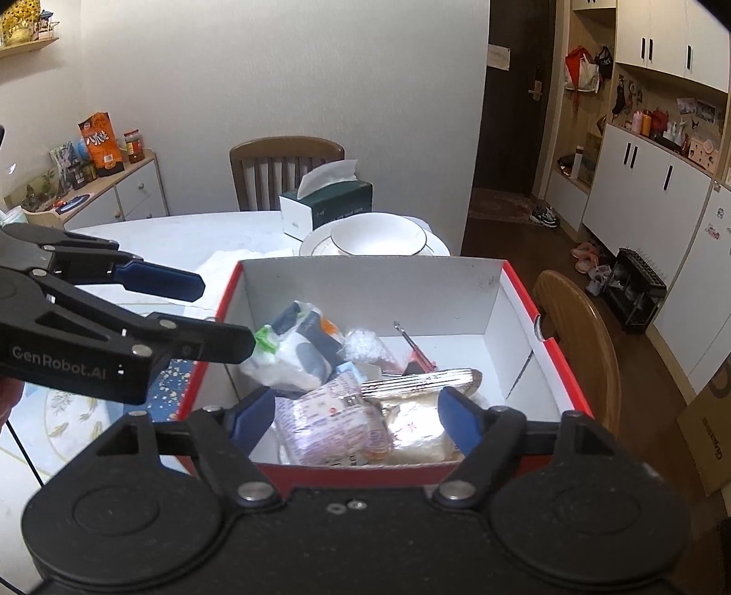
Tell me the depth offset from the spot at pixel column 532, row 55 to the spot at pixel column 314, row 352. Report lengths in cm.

-177.5 cm

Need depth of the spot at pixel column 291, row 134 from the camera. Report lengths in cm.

115.6 cm

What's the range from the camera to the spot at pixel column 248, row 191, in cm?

127.1 cm

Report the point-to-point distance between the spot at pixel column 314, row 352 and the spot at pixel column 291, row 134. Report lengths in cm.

111.2 cm

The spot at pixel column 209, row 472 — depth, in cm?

6.0 cm

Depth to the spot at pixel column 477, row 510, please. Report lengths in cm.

5.2 cm

